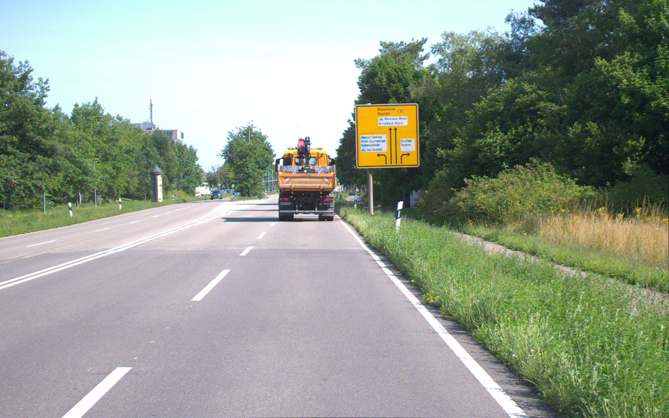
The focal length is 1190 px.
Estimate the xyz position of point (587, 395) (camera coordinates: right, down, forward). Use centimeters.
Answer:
(156, 116, 733)

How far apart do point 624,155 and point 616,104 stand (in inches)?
79.6

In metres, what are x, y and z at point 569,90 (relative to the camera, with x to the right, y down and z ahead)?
(10.15, -4.86, 51.16)

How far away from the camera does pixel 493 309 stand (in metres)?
12.2

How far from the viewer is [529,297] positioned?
14545 millimetres

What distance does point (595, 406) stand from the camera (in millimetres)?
7365

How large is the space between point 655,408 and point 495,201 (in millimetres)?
35760

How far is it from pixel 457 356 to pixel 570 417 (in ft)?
10.2

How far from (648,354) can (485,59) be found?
64568 millimetres

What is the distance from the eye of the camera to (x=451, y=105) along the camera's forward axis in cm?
7785

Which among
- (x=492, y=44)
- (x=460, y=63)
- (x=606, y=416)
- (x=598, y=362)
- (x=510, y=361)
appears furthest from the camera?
(x=460, y=63)

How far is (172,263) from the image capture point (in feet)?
78.5

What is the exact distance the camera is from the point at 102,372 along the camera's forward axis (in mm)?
9859

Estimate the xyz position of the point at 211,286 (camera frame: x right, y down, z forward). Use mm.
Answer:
(-1878, 1268, 18530)

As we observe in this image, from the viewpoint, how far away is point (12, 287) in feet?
59.4

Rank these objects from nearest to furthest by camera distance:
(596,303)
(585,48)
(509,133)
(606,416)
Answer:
(606,416), (596,303), (509,133), (585,48)

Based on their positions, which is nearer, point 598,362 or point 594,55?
point 598,362

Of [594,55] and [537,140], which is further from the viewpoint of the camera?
[594,55]

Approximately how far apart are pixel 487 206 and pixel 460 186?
28.2ft

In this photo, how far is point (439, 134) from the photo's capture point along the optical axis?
238 feet

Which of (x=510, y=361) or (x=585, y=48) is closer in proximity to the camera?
(x=510, y=361)

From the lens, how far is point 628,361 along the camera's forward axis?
7.82m

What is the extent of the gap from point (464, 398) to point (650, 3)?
43.2 m
